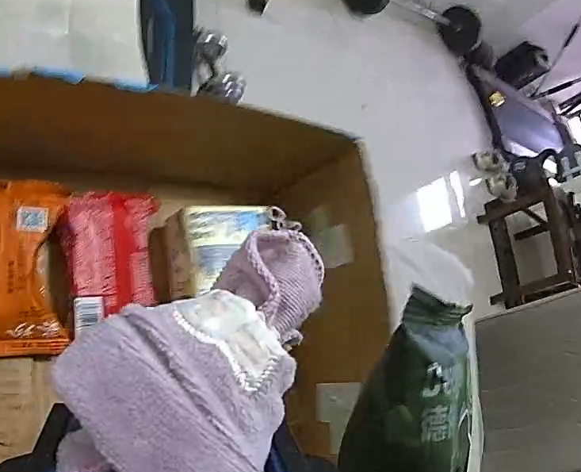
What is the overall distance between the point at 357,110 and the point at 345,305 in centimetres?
159.4

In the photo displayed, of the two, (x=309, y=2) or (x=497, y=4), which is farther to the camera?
(x=497, y=4)

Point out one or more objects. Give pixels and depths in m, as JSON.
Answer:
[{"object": "orange pack", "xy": [1, 272], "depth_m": 0.278}, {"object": "red pack", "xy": [108, 256], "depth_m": 0.324}, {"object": "tan pack", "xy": [207, 240], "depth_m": 0.335}, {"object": "bunched lilac towel", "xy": [183, 423], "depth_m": 0.086}]

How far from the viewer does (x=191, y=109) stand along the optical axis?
1.014 ft

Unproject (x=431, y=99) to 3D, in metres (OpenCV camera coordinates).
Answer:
(0.704, -0.652, 2.235)

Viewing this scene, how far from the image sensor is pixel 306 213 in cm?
38.4

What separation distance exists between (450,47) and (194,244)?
105.31 inches

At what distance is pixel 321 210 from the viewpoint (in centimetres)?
37.0

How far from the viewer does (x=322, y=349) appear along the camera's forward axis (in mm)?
348

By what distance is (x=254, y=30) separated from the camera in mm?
1656

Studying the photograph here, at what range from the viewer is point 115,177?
1.207ft

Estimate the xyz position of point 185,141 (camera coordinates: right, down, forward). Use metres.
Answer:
(-0.074, -0.069, 0.344)

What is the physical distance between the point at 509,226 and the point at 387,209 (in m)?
0.803

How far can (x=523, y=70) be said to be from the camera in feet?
9.104

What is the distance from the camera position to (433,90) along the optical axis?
7.488 ft

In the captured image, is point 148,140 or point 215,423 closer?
point 215,423

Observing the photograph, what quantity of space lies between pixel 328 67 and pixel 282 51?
21.9 centimetres

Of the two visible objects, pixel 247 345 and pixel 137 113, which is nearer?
pixel 247 345
